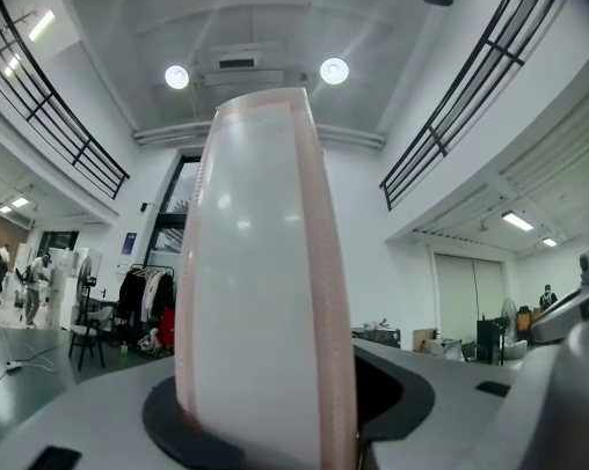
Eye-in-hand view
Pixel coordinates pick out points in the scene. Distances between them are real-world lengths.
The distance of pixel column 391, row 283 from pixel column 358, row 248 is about 0.9 metres.
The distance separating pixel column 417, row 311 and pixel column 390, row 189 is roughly 2.5 metres.
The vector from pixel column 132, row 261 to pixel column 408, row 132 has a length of 5.8 metres.
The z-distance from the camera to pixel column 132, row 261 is 2.6 metres.
